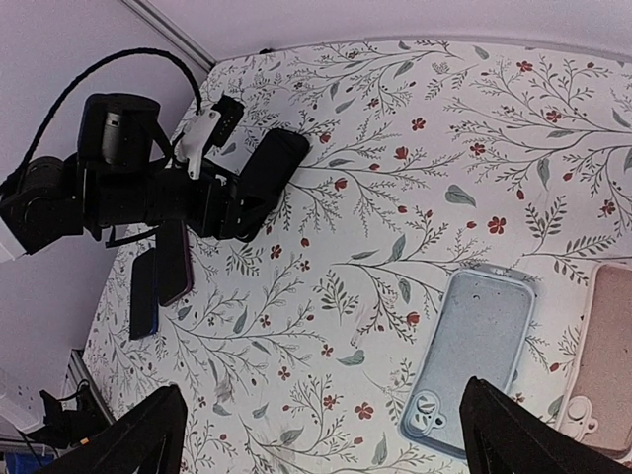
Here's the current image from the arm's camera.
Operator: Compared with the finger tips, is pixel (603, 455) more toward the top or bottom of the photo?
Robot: Bottom.
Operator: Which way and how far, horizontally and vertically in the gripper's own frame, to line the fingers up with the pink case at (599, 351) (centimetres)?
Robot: 21.3 centimetres to the right, 7.0 centimetres down.
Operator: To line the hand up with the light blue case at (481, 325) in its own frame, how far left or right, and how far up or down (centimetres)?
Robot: 13.2 centimetres to the right, 8.3 centimetres down.
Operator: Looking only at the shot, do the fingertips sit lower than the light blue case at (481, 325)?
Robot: Yes.
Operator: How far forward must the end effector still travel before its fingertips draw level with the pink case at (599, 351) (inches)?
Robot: ~2.6 inches.
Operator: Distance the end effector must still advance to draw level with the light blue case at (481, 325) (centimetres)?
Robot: ~12.8 centimetres.
